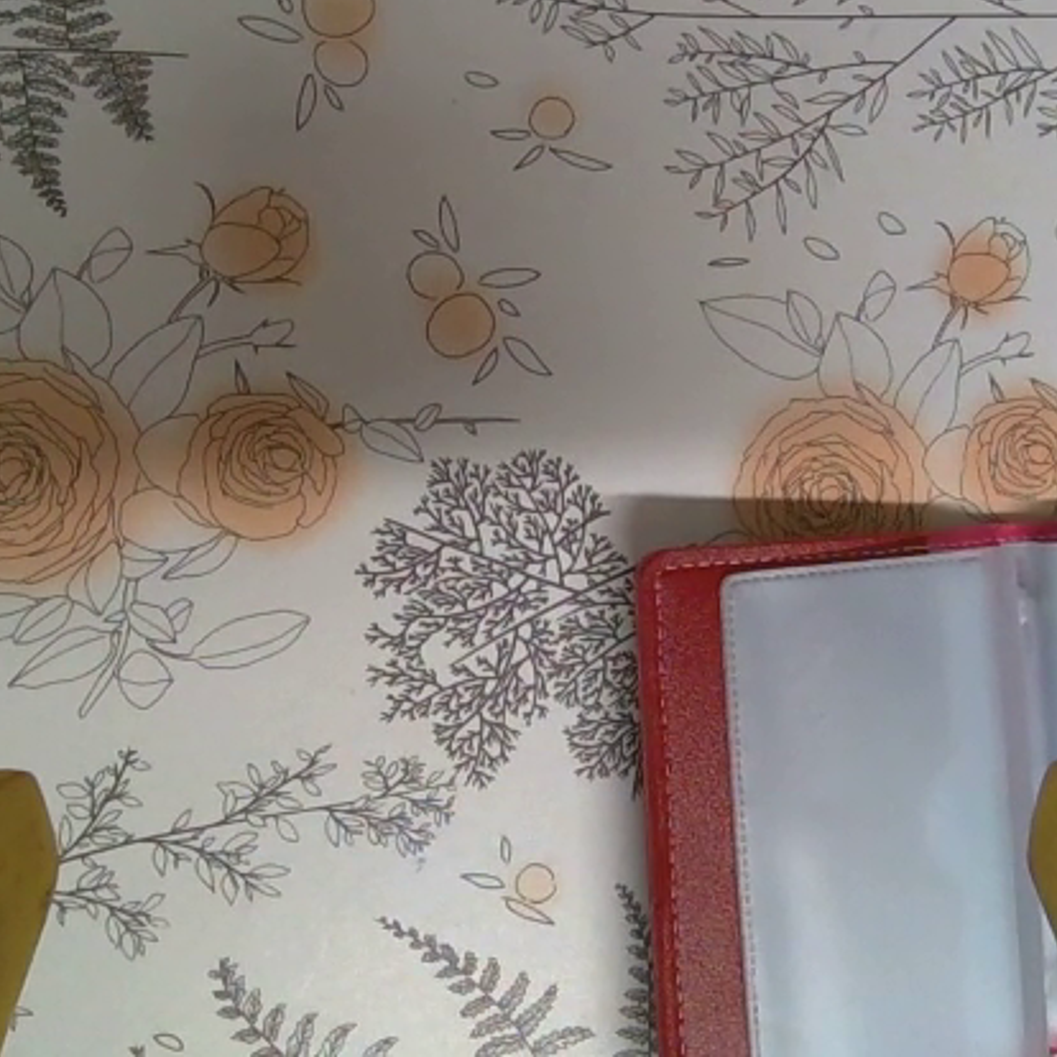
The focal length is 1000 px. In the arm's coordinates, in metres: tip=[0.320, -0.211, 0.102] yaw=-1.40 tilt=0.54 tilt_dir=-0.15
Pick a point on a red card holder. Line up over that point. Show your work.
Red card holder: pixel (677, 598)
Spot straight below the gripper: (451, 665)
Gap right in the image ≈ 0.040 m
Gap up in the image ≈ 0.011 m
Image right, in the arm's axes = (cos(yaw), sin(yaw)) = (cos(-1.40), sin(-1.40)) = (0.170, -0.985)
Image up, in the arm's axes = (-sin(yaw), cos(yaw)) = (0.985, 0.170)
Move = gap right × image right + gap up × image up = 0.040 × (0.170, -0.985) + 0.011 × (0.985, 0.170) = (0.018, -0.038) m
Target = tip + move = (0.320, -0.211) + (0.018, -0.038) = (0.338, -0.249) m
Length of the move = √(0.018² + (-0.038)²) = 0.042 m
Lined up before the move (within 0.02 m)? 0.042 ≥ 0.02, so no
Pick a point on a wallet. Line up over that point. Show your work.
Wallet: pixel (859, 700)
Spot straight below the gripper: (451, 665)
Gap right in the image ≈ 0.076 m
Gap up in the image ≈ -0.009 m
Image right, in the arm's axes = (cos(yaw), sin(yaw)) = (cos(-1.40), sin(-1.40)) = (0.170, -0.985)
Image up, in the arm's axes = (-sin(yaw), cos(yaw)) = (0.985, 0.170)
Move = gap right × image right + gap up × image up = 0.076 × (0.170, -0.985) + (-0.009) × (0.985, 0.170) = (0.004, -0.076) m
Target = tip + move = (0.320, -0.211) + (0.004, -0.076) = (0.324, -0.287) m
Length of the move = √(0.004² + (-0.076)²) = 0.076 m
Lined up before the move (within 0.02 m)? 0.076 ≥ 0.02, so no
